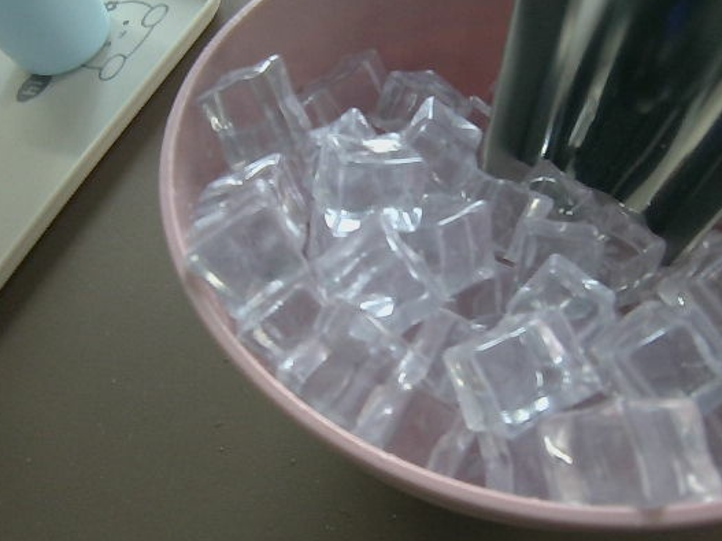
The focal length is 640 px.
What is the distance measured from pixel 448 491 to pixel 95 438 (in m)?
0.190

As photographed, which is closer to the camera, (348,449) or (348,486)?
(348,449)

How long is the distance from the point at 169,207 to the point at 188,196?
0.038 feet

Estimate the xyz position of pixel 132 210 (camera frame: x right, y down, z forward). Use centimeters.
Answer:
(-10.8, -2.9, 30.7)

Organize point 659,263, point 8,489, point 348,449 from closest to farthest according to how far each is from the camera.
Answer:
1. point 348,449
2. point 659,263
3. point 8,489

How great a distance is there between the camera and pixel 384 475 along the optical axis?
4.89 inches

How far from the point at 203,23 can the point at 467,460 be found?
29.6 centimetres

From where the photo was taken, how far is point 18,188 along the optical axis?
0.327 m

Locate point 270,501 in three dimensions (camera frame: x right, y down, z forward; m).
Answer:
(-0.033, 0.084, 0.231)

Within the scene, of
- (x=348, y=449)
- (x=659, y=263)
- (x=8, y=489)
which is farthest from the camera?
(x=8, y=489)

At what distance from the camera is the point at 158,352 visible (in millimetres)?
268

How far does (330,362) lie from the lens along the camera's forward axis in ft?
0.599

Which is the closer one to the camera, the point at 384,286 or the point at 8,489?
the point at 384,286

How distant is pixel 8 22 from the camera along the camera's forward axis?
1.068 ft

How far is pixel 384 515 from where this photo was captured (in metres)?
0.221

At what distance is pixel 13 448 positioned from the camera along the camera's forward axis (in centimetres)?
26.1

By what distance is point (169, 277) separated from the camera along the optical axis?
0.286 m

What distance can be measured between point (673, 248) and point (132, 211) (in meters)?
0.235

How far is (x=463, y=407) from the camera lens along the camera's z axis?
0.152 metres

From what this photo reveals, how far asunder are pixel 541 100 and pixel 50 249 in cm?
23.2

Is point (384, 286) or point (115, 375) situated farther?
point (115, 375)

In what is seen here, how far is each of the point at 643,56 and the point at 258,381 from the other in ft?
0.470

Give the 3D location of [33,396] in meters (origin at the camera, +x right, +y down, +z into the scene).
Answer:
(-0.137, 0.053, 0.270)
